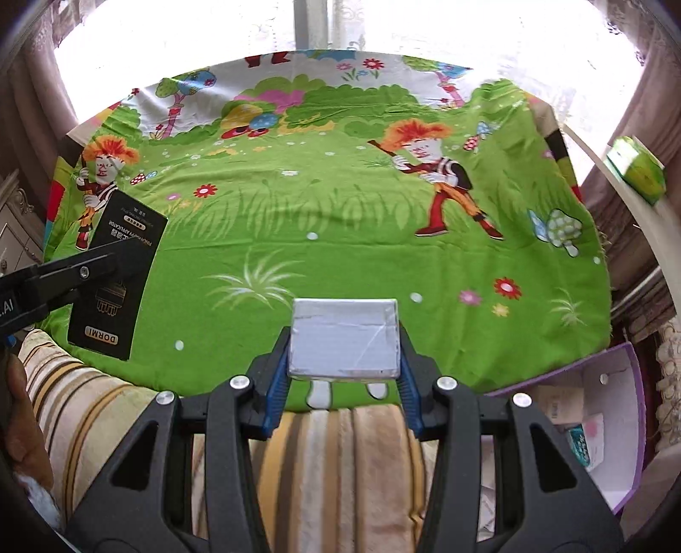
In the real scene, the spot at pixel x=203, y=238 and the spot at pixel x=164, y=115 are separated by 40 centimetres, point to point.
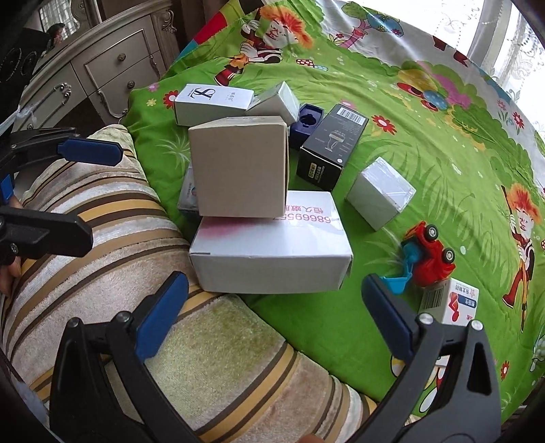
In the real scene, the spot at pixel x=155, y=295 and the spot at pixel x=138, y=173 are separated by 14 centimetres, point to point.
